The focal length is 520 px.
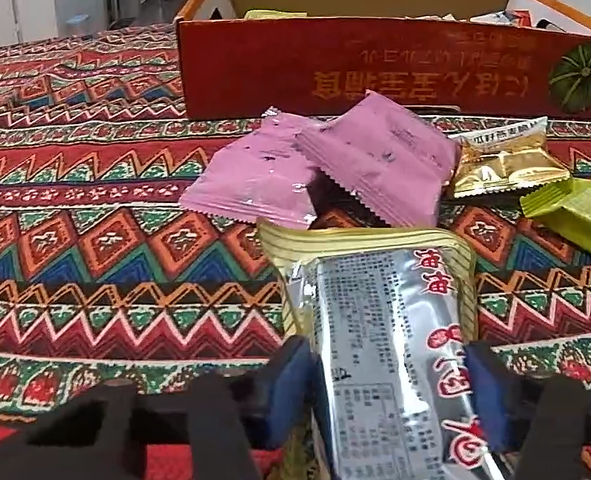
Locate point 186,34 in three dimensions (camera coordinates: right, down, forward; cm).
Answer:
(-7.0, -12.4, 29.9)

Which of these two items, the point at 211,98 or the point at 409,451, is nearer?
the point at 409,451

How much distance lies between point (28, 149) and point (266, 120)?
6.63 inches

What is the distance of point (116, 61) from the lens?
0.45m

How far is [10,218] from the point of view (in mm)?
252

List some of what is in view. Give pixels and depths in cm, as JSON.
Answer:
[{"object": "silver snack bar", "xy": [386, 360], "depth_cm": 12.9}, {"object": "desk", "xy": [45, 206], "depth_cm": 26.1}, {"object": "red box", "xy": [400, 74], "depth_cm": 32.1}]

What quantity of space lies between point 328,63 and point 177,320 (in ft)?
0.65

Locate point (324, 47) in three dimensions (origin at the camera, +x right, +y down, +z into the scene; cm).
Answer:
(1.6, -11.9, 30.9)

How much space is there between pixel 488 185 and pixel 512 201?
21 millimetres

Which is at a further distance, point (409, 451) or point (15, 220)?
point (15, 220)

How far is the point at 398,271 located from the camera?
0.494ft

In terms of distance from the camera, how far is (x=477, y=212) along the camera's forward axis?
0.25 metres

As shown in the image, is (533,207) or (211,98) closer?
(533,207)

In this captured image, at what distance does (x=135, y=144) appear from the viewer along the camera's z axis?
313mm

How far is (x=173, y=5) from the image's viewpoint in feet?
12.86

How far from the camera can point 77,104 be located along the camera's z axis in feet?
1.23

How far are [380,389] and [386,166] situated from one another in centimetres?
13.0

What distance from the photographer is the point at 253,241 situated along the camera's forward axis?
232 millimetres
